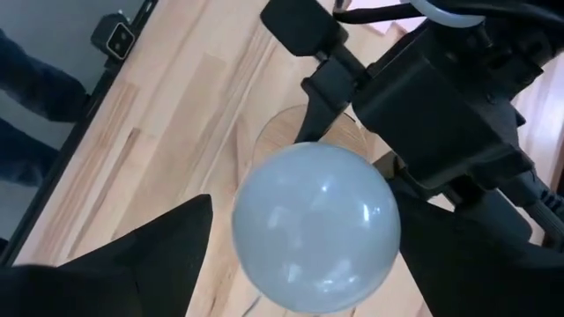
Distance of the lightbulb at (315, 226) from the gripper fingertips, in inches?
0.7 inches
